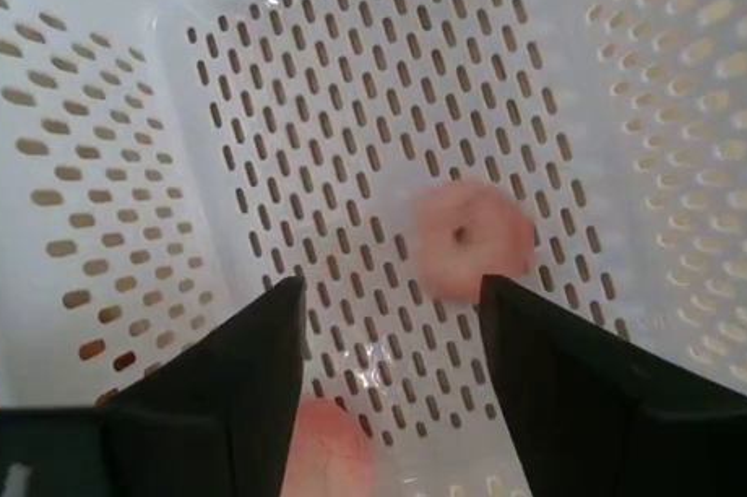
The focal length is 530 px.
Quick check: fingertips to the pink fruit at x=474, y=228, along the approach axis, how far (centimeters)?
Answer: around 5.0 cm
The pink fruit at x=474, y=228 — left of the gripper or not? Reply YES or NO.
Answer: NO
